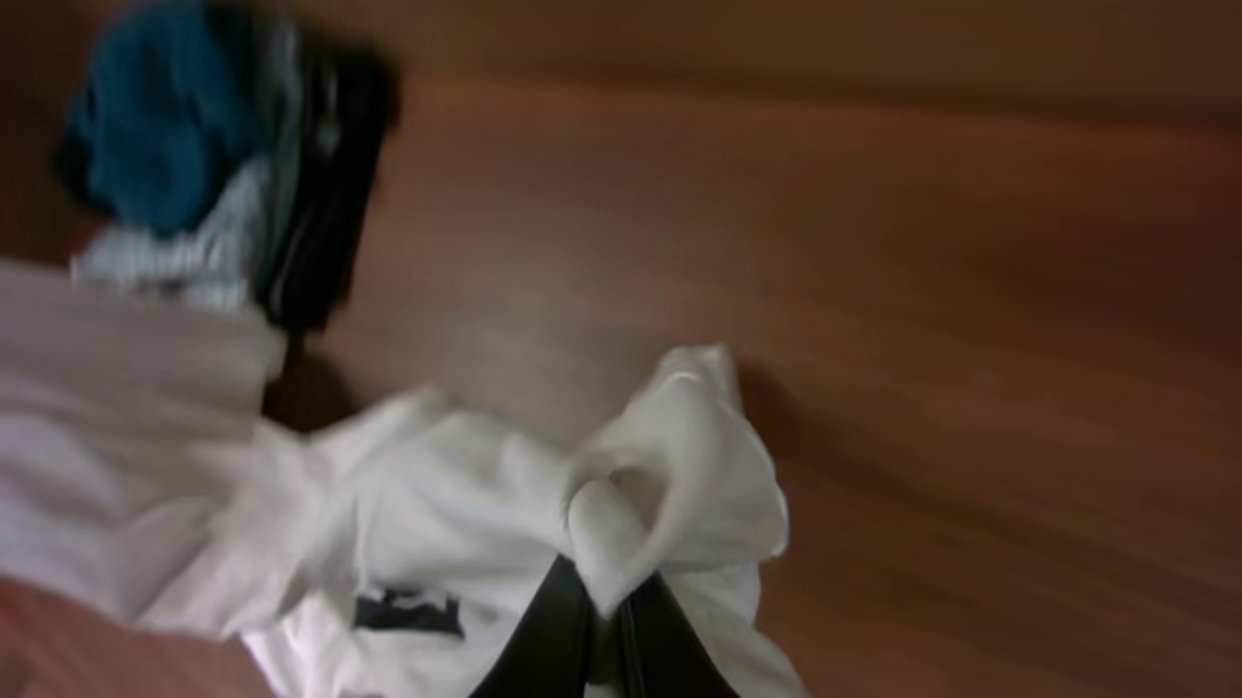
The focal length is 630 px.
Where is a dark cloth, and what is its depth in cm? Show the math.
Location: (165, 128)
Endpoints: (89, 77), (263, 149)
Apparent span = √((263 − 89)² + (149 − 77)²) = 188 px
Actual span ≈ 14.3 cm
Distance from the camera = focal length × actual span / apparent span = 630 × 14.3 / 188 = 47.9 cm
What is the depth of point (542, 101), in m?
0.479
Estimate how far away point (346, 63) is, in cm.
53.1
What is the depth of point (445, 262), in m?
0.474
